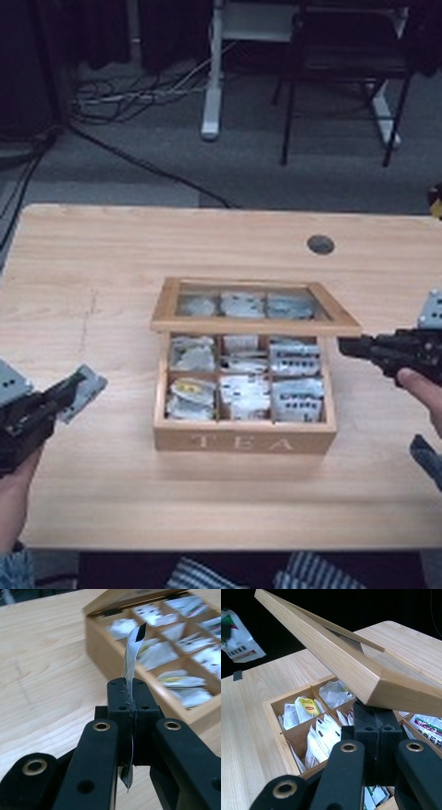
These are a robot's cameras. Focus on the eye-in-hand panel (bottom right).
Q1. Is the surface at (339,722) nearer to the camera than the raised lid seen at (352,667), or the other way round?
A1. The raised lid seen at (352,667)

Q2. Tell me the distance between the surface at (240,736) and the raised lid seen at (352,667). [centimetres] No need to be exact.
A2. About 34 centimeters

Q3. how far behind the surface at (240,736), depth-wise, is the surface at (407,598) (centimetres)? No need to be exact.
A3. About 93 centimeters

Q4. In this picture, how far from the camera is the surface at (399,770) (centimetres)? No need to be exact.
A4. About 7 centimeters

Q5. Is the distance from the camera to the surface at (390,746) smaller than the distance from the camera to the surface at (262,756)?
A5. Yes

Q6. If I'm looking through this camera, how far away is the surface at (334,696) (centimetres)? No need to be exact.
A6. About 31 centimeters

